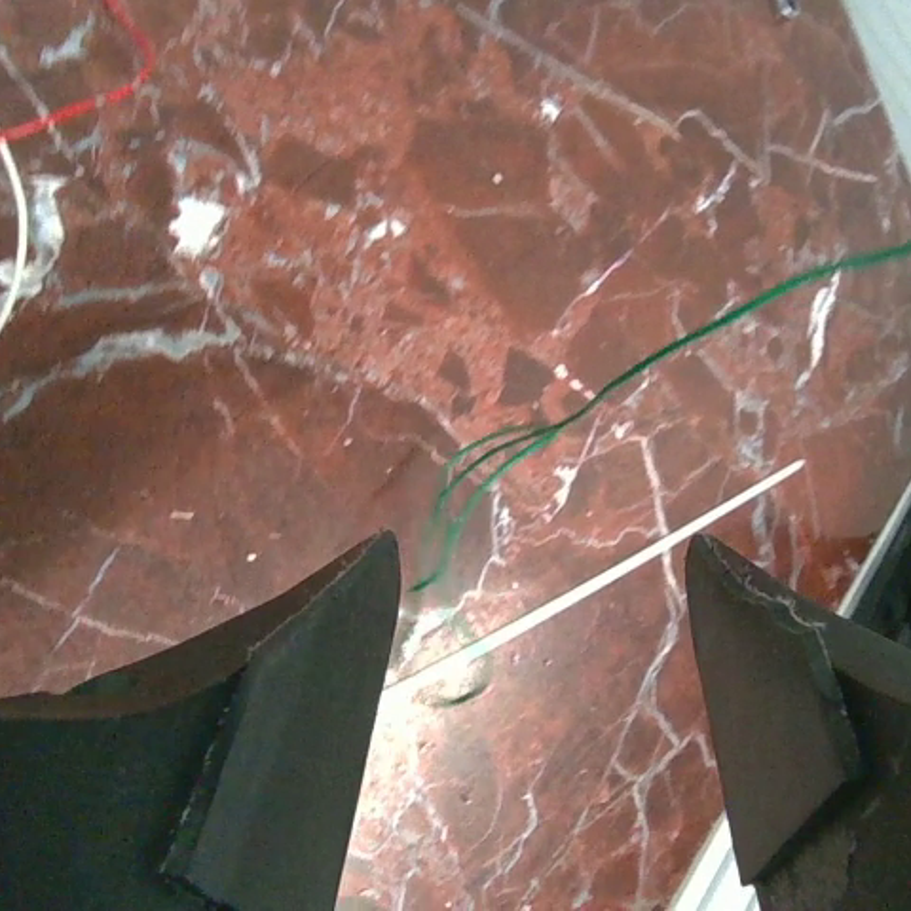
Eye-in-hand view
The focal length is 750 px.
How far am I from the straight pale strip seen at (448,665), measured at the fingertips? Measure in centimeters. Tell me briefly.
About 12.8 centimeters from the straight pale strip seen at (448,665).

